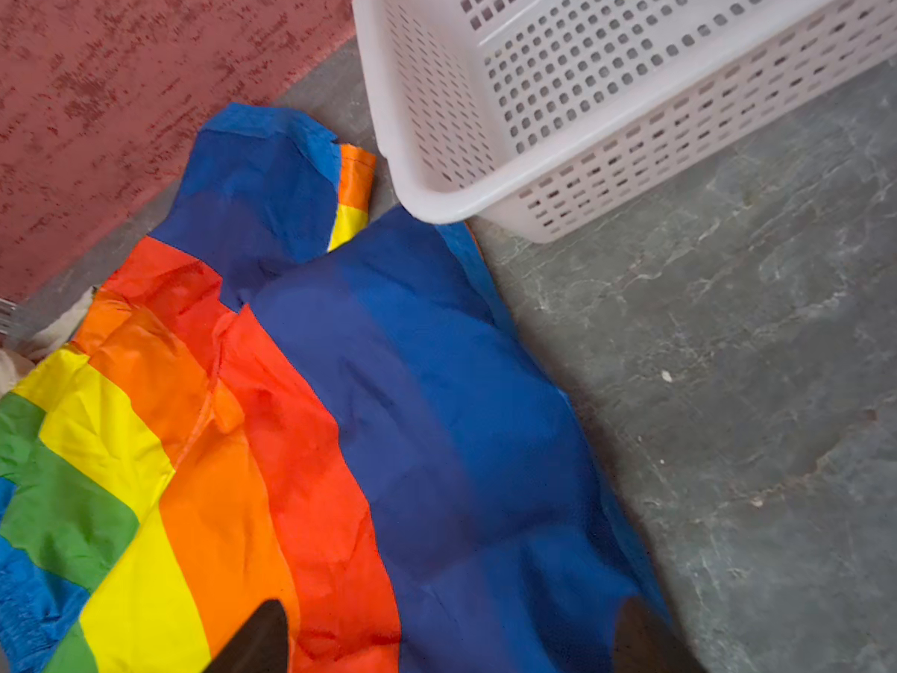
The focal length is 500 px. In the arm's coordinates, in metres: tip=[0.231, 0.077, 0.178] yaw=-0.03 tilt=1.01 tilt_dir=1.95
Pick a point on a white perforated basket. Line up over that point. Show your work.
White perforated basket: pixel (579, 43)
Spot straight below the gripper: (638, 601)
Gap right in the image ≈ 0.015 m (measured parallel to the ground, though from here the point appears left of the landing spot)
Gap up in the image ≈ 0.324 m
Image right, in the arm's axes = (cos(yaw), sin(yaw)) = (cos(-0.03), sin(-0.03)) = (1.000, -0.030)
Image up, in the arm's axes = (-sin(yaw), cos(yaw)) = (0.030, 1.000)
Move = gap right × image right + gap up × image up = 0.015 × (1.000, -0.030) + 0.324 × (0.030, 1.000) = (0.025, 0.324) m
Target = tip + move = (0.231, 0.077) + (0.025, 0.324) = (0.256, 0.401) m
Length of the move = √(0.025² + 0.324²) = 0.325 m
Lined up before the move (within 0.02 m)? 0.325 ≥ 0.02, so no
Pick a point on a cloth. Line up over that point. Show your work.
Cloth: pixel (296, 429)
Spot straight below the gripper: (638, 601)
Gap right in the image ≈ -0.214 m
Gap up in the image ≈ 0.102 m
Image right, in the arm's axes = (cos(yaw), sin(yaw)) = (cos(-0.03), sin(-0.03)) = (1.000, -0.030)
Image up, in the arm's axes = (-sin(yaw), cos(yaw)) = (0.030, 1.000)
Move = gap right × image right + gap up × image up = -0.214 × (1.000, -0.030) + 0.102 × (0.030, 1.000) = (-0.211, 0.108) m
Target = tip + move = (0.231, 0.077) + (-0.211, 0.108) = (0.020, 0.185) m
Length of the move = √((-0.211)² + 0.108²) = 0.237 m
Lined up before the move (within 0.02 m)? 0.237 ≥ 0.02, so no
